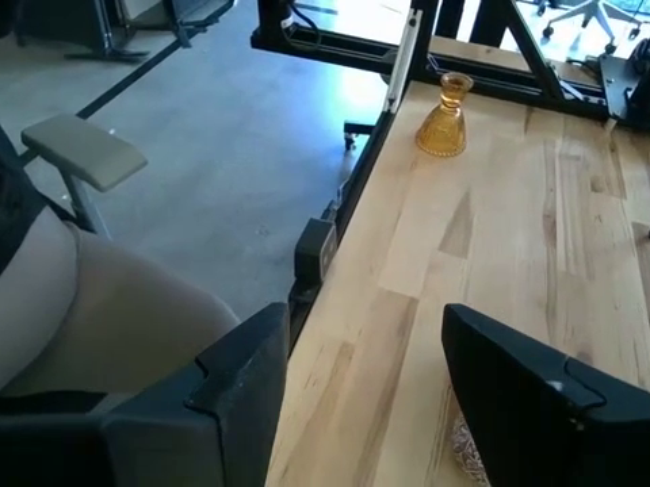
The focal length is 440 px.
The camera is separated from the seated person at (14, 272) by 1.7 ft.
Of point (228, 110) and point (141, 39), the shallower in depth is point (228, 110).
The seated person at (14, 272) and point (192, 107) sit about 6.3 ft from each other.
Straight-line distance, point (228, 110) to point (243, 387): 7.7 ft.
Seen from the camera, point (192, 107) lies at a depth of 7.4 ft.
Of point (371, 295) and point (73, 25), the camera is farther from point (73, 25).
